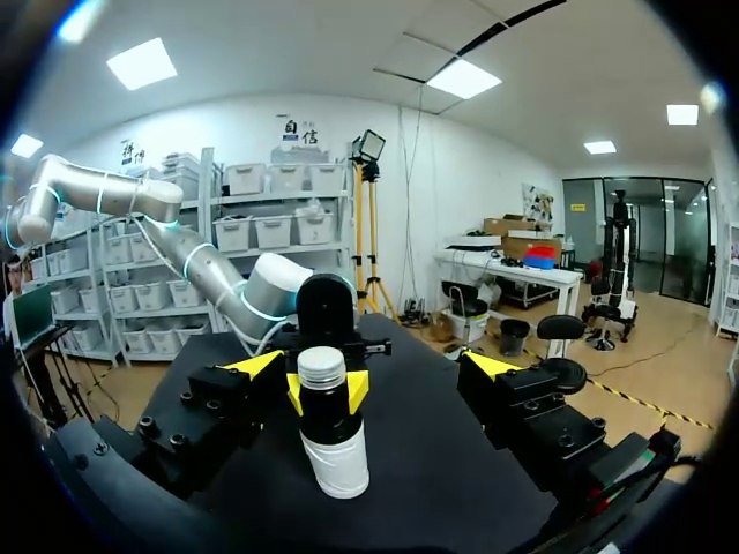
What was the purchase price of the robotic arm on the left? The photo cannot show its price.
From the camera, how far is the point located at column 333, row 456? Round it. ~0.2 m
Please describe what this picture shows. The picture shows a wide-angle view of a laboratory or workshop in which a robotic arm and a gripper are positioned around a black work surface, with storage shelves, a cluttered table and stools in the background.
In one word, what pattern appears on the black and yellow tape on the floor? Striped
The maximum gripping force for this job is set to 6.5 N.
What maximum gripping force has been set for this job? The maximum gripping force is set to 6.5 N.
